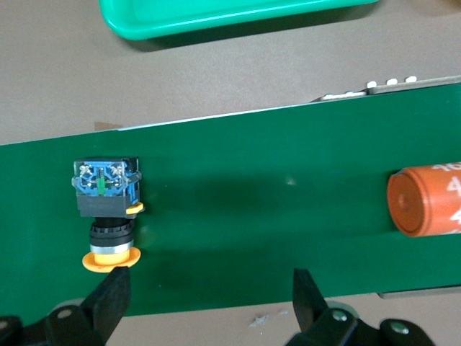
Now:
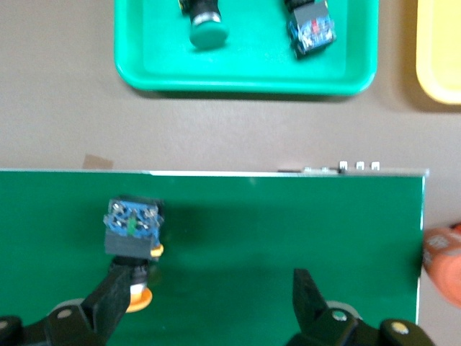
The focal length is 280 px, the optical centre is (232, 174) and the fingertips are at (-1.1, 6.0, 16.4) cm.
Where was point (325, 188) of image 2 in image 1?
[348, 113]
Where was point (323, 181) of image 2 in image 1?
[344, 105]
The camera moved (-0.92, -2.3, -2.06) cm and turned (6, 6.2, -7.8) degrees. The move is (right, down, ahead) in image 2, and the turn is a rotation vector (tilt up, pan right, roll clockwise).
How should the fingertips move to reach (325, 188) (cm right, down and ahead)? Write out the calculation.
Same point in image 1: (348, 113)
Lens distortion: small
With the camera's turn undone = (348, 113) rotated by (-6, -6.2, 7.8) degrees = (317, 158)
Disparity in y = 158 − 188 = -30 px
Pixels from centre = 158 − 174 = -16 px
Depth = (focal length × move down − pixels from centre × move ahead) / disparity = (280 × (-2.3) − (-16) × (-2.06)) / (-30) = (-644 − 32.96) / (-30) = -676.96 / (-30) = 22.6 cm
Right of the camera = (x − centre x) × depth / focal length = (325 − 232) × 22.6 / 280 = 7.5 cm
Down from the camera = (y − centre y) × depth / focal length = (188 − 174) × 22.6 / 280 = 1.1 cm
Offset = (right, down, depth) − fingertips = (7.5, 1.1, 22.6) − (-1.1, 6.0, 16.4) = (8.6, -4.9, 6.2) cm
Between the fingers? no
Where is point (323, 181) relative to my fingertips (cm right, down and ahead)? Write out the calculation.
Same point in image 1: (344, 105)
Lens distortion: small
With the camera's turn undone = (344, 105) rotated by (-6, -6.2, 7.8) degrees = (315, 150)
Disparity in y = 150 − 181 = -31 px
Pixels from centre = 150 − 174 = -24 px
Depth = (focal length × move down − pixels from centre × move ahead) / disparity = (280 × (-2.3) − (-24) × (-2.06)) / (-31) = (-644 − 49.44) / (-31) = -693.44 / (-31) = 22.4 cm
Right of the camera = (x − centre x) × depth / focal length = (323 − 232) × 22.4 / 280 = 7.3 cm
Down from the camera = (y − centre y) × depth / focal length = (181 − 174) × 22.4 / 280 = 0.6 cm
Offset = (right, down, depth) − fingertips = (7.3, 0.6, 22.4) − (-1.1, 6.0, 16.4) = (8.4, -5.4, 6.0) cm
Between the fingers? no
